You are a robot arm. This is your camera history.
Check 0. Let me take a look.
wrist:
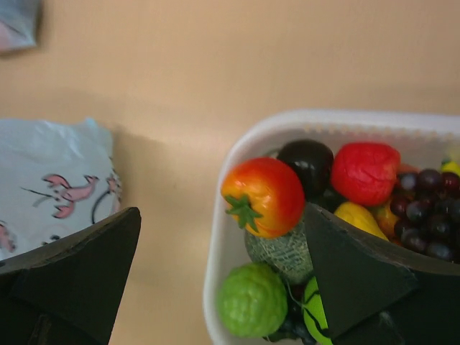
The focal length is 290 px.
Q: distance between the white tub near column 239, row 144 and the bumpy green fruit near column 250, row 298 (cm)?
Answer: 15.2 cm
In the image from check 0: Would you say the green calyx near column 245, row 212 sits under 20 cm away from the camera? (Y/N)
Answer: N.
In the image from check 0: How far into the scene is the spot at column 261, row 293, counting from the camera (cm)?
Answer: 27.2 cm, roughly.
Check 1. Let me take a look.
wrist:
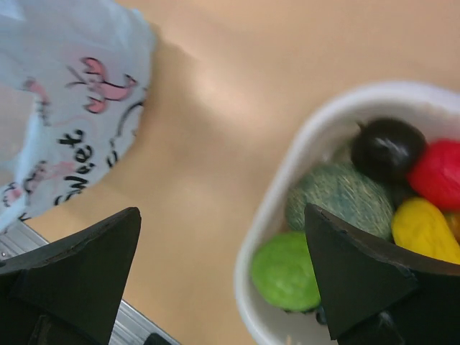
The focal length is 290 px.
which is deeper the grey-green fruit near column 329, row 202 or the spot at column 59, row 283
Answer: Looks like the grey-green fruit near column 329, row 202.
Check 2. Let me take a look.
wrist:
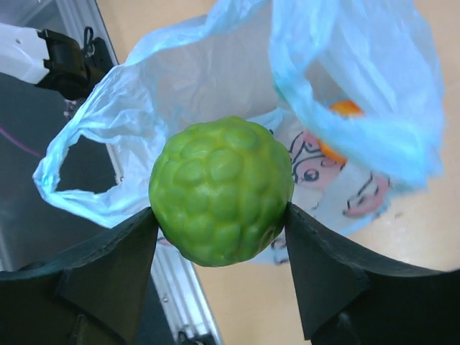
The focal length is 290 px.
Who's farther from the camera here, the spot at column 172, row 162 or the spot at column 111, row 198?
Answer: The more distant is the spot at column 111, row 198.
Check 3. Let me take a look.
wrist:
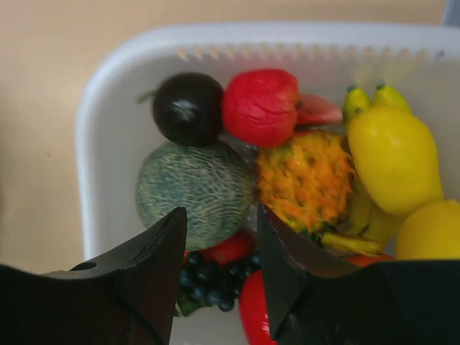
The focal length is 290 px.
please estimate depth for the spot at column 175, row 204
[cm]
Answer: 24.5 cm or so.
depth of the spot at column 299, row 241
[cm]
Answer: It's about 9.5 cm away.
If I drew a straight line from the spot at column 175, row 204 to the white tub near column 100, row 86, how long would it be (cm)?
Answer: Approximately 11.0 cm.
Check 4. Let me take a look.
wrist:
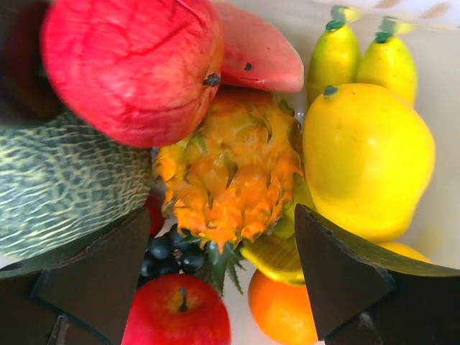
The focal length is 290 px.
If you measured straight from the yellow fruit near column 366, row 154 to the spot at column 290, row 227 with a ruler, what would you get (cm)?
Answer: roughly 9.8 cm
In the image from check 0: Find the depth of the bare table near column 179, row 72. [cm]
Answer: About 48.1 cm.
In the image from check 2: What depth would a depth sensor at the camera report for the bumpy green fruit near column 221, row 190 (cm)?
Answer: I'd estimate 11.8 cm.
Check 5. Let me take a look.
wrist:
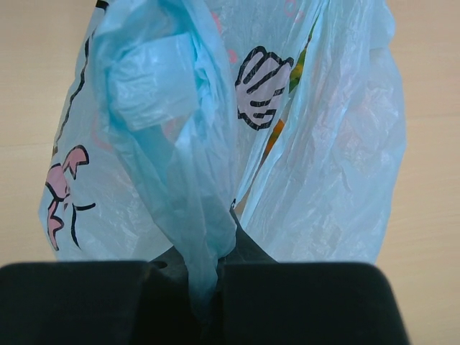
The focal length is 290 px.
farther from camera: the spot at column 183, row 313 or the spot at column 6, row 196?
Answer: The spot at column 6, row 196 sits farther back.
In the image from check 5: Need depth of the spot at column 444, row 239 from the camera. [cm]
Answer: 31.4 cm, roughly.
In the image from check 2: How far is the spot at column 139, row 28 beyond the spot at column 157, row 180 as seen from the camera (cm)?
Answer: Depth difference is 39.6 cm.
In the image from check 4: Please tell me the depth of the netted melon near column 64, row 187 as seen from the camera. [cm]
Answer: Somewhere near 14.1 cm.
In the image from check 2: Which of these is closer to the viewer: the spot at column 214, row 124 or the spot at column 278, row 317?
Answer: The spot at column 214, row 124 is in front.
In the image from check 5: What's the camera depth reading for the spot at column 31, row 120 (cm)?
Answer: Roughly 25.7 cm from the viewpoint.
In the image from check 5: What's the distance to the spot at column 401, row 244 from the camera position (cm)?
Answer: The camera is 30.4 cm from the spot at column 401, row 244.
